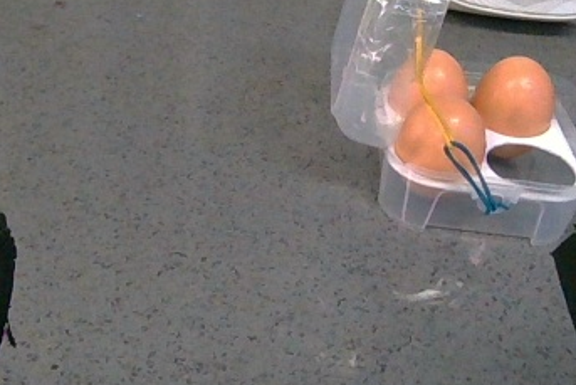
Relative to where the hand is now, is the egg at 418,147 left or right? right
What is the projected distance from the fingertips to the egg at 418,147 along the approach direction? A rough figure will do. 19 cm
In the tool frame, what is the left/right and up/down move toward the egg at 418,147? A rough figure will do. right 8 cm; down 11 cm
